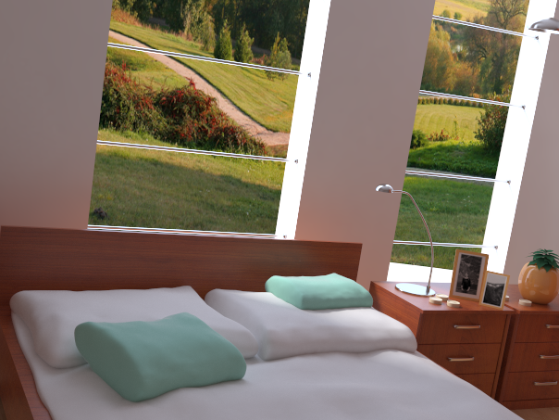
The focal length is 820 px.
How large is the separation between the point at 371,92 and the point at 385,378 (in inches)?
54.9

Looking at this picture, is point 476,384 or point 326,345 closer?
point 326,345

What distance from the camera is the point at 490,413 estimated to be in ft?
7.91

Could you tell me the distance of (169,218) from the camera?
18.1 feet

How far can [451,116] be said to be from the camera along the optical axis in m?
5.81

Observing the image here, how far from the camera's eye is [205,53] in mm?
5360

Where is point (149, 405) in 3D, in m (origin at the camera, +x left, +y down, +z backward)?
(0.33, 0.50, -2.12)

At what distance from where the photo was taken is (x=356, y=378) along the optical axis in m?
2.59

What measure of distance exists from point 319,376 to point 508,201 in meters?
1.93

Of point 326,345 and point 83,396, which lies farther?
point 326,345

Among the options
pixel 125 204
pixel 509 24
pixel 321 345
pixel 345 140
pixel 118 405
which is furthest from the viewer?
pixel 509 24

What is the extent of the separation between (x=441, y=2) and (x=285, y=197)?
8.75 feet

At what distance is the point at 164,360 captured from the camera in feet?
7.27

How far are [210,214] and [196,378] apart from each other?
3366 mm

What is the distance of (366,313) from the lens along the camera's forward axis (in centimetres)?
296

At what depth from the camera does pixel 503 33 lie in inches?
225

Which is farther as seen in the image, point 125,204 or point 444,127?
point 444,127

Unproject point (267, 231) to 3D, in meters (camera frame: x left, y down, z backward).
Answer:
(0.08, 0.15, -5.74)

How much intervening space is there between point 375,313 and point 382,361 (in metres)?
0.27

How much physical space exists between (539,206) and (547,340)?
955mm

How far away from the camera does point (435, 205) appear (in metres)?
5.91

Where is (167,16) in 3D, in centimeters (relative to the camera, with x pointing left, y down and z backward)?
(71, -123, -522)

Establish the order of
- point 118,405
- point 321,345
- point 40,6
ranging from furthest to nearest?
point 40,6
point 321,345
point 118,405
